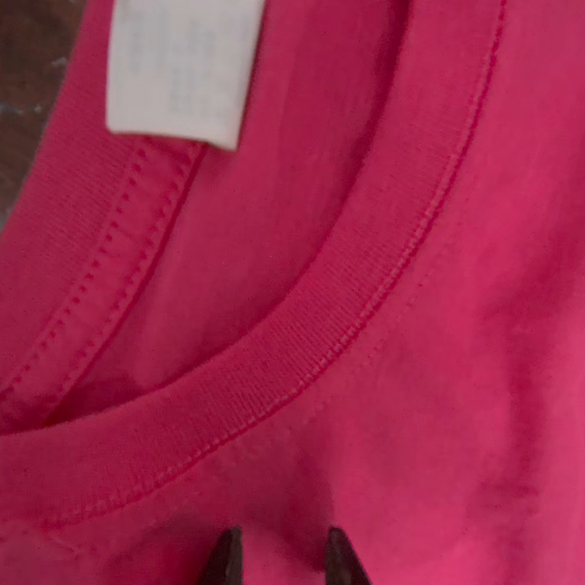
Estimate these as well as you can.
how do i move the hand so it points straight at the white neck label near (185, 62), left/right and up/down
17 mm left, 96 mm up
Work out how far the white neck label near (185, 62) is from the camera's viewpoint.
75 mm
